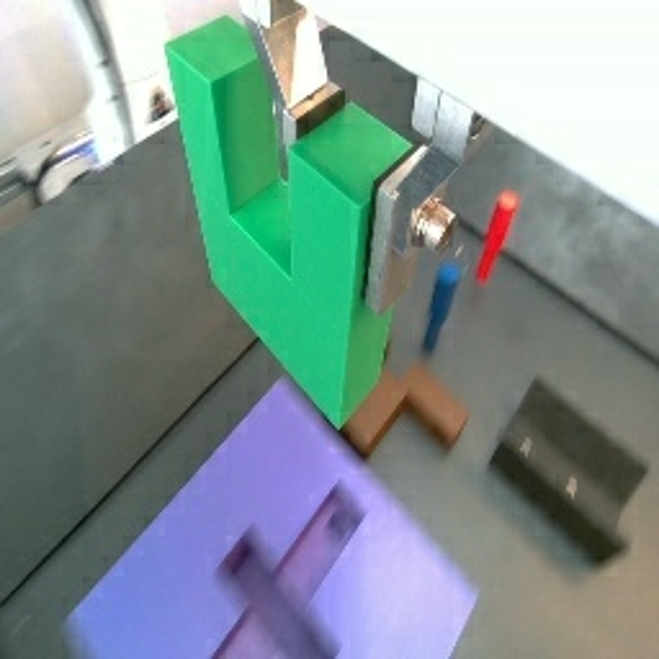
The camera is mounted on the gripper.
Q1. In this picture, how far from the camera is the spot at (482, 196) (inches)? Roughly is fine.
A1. Close to 23 in.

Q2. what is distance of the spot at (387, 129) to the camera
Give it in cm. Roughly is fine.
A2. Roughly 14 cm.

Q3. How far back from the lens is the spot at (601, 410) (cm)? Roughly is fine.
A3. 46 cm from the camera.

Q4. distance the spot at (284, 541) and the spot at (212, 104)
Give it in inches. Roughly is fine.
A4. Looks like 11 in.

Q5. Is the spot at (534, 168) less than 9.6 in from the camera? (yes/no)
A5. No.

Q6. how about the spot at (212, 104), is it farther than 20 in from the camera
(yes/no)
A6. No.

